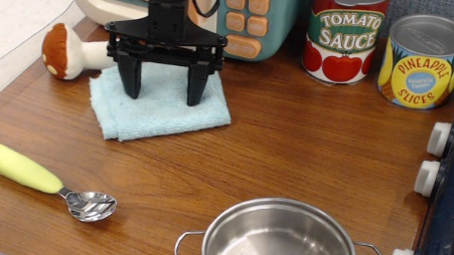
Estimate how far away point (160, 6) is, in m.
0.489
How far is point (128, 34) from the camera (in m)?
0.515
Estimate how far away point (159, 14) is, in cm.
49.5
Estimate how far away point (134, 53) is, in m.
0.533
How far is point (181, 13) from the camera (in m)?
0.492
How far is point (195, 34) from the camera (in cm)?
52.1
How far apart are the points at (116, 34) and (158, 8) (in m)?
0.052
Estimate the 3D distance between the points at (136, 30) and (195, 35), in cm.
5.0
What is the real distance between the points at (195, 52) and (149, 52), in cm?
4.0
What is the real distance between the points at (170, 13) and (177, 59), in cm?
4.9
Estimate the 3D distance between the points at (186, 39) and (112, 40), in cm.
6.6
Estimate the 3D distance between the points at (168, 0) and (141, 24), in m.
0.056
